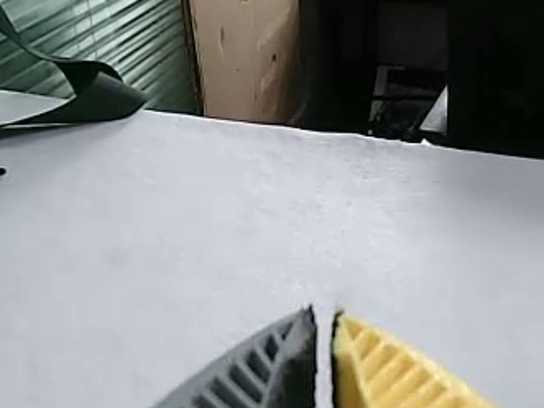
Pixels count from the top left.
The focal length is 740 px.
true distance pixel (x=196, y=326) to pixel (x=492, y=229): 17.4cm
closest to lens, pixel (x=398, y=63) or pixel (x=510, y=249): pixel (x=510, y=249)
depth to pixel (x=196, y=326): 35.5cm
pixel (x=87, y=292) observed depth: 38.0cm
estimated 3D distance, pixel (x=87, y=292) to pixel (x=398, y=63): 166.0cm
